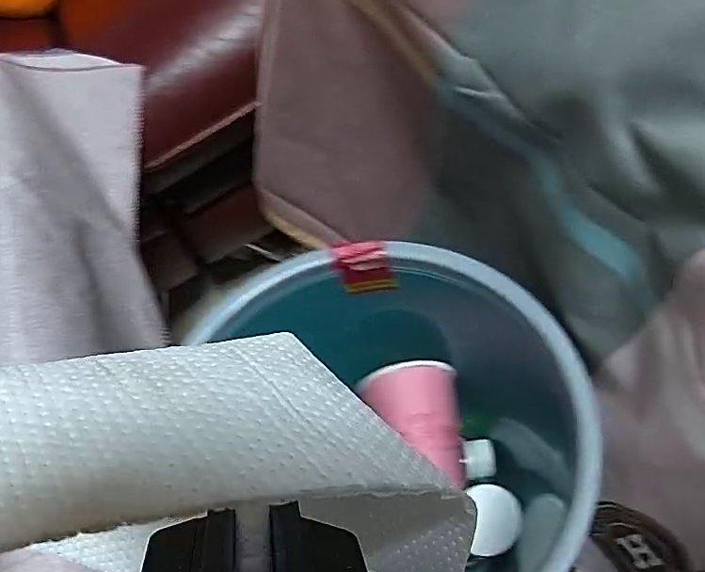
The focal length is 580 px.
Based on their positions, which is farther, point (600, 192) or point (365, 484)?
point (600, 192)

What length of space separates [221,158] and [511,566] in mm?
487

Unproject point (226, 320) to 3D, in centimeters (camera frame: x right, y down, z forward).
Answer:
(-7.0, 1.9, 31.8)

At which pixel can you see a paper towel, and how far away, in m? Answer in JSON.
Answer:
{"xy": [163, 437], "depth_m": 0.113}

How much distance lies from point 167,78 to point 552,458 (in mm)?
470

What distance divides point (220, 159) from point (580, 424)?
478mm

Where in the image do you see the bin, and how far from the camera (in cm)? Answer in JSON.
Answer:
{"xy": [568, 390], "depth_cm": 26.7}

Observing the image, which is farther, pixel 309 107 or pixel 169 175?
pixel 169 175

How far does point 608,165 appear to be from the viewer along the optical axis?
20.9 cm

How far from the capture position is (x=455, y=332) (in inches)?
14.12

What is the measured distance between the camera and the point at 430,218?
378 millimetres

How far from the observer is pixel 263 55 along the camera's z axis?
0.363 meters

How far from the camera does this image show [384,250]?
1.058 ft

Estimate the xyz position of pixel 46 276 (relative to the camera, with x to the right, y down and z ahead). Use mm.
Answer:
(-174, -8, 299)

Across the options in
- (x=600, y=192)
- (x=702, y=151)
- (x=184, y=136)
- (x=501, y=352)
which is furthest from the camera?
(x=184, y=136)

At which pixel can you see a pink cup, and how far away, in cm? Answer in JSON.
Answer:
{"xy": [412, 409], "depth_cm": 36.8}

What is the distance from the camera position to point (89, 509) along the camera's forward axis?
9.4 cm

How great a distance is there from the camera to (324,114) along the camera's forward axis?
37.2cm

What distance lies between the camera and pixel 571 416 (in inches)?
10.37

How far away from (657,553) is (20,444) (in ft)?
1.014
